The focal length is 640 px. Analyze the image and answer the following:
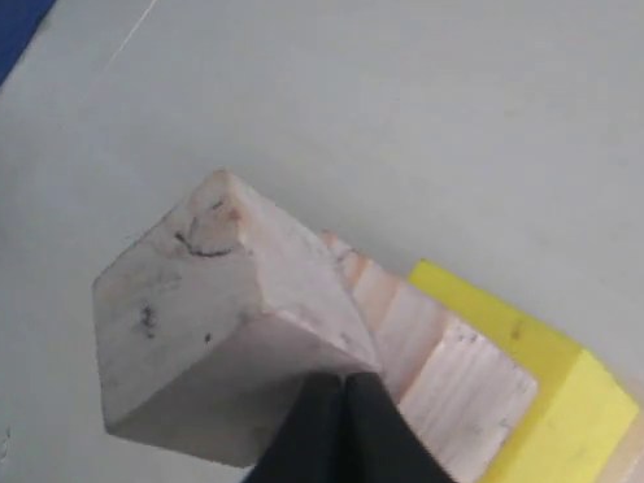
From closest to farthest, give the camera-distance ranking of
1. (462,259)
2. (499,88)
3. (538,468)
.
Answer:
(538,468) < (462,259) < (499,88)

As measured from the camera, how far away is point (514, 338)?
16.9cm

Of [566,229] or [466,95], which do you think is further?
[466,95]

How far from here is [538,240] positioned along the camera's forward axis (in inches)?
13.21

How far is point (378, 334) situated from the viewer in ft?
0.453

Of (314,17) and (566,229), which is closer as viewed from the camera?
(566,229)

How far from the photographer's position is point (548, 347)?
0.534 ft

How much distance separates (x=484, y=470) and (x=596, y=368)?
40 millimetres

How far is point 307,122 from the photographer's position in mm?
493

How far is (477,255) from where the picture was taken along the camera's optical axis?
0.353m

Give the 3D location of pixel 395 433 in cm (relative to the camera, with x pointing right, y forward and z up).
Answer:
(1.1, 9.3, -2.8)

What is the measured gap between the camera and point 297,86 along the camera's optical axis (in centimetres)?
52.1

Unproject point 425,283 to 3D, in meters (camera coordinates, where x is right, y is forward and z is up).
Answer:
(0.031, 0.191, -0.013)

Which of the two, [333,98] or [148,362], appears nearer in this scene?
[148,362]

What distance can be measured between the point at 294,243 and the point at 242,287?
24 mm

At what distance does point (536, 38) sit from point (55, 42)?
2.367ft

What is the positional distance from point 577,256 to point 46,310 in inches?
18.83

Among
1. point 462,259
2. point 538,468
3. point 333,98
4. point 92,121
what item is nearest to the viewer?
point 538,468

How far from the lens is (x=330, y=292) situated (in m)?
0.131

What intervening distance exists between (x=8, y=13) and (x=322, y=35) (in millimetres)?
789

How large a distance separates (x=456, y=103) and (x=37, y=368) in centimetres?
41.8

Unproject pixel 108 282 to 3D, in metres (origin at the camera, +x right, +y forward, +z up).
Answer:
(-0.045, 0.136, -0.009)

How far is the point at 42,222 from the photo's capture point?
682 mm
